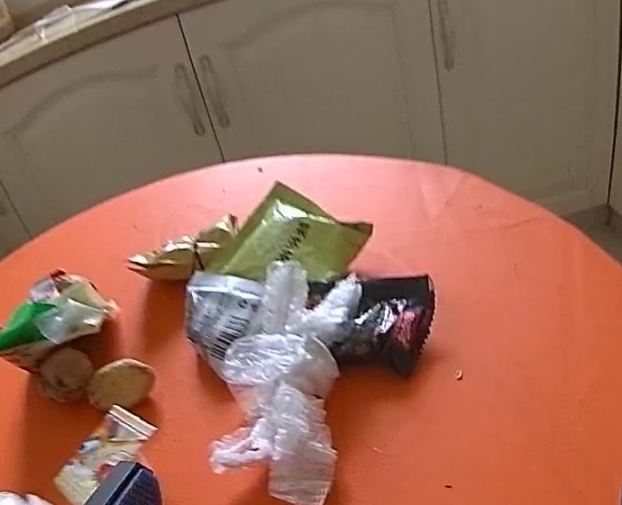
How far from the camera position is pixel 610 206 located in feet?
3.963

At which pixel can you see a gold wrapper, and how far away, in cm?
(175, 258), 33.0 cm

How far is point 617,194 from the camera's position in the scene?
3.822 feet

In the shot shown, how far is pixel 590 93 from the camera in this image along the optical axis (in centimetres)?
102.7

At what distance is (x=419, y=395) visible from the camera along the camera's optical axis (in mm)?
236

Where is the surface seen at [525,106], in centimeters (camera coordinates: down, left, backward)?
(-30.1, -41.9, -103.2)

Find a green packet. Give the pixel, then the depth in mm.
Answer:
(301, 240), 308 mm

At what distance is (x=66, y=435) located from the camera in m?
0.270

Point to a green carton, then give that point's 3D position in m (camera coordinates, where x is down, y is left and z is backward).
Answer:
(49, 321), at (0.032, 0.135, -0.261)

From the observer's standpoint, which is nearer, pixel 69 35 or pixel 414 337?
pixel 414 337

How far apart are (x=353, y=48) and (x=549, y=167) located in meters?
0.514

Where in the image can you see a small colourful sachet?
(103, 461)

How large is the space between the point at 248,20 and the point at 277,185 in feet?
2.095

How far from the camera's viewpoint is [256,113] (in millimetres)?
967

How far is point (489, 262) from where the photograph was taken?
291mm

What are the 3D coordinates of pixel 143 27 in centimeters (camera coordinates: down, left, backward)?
(-37.5, 28.5, -84.6)

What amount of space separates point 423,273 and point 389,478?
12.3cm

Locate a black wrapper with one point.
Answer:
(396, 321)

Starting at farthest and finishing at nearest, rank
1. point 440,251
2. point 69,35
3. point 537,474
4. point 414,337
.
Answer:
point 69,35 > point 440,251 > point 414,337 > point 537,474

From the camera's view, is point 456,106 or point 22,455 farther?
point 456,106

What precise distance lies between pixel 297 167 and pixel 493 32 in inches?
27.81

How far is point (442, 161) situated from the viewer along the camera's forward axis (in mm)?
1078
